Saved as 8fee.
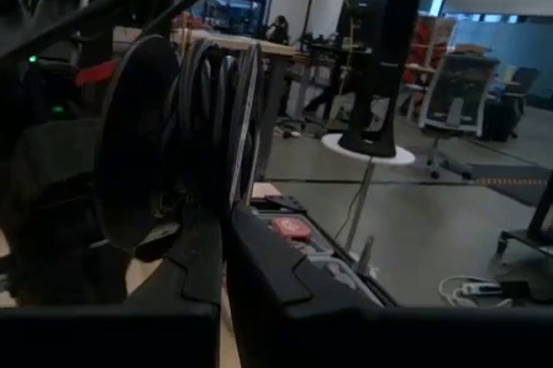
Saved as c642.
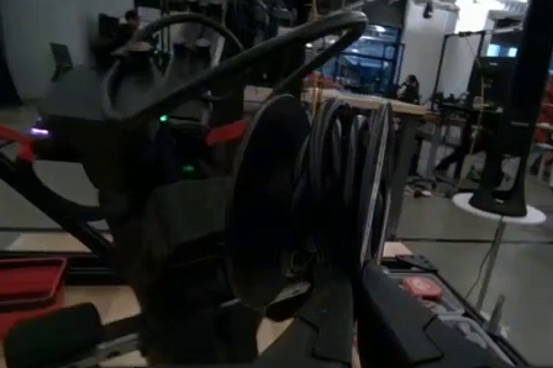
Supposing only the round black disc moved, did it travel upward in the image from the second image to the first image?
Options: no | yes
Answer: yes
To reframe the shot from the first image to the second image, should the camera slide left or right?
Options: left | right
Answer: left
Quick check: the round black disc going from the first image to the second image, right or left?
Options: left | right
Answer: right
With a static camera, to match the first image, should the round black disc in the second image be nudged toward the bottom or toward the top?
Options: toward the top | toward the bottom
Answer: toward the top
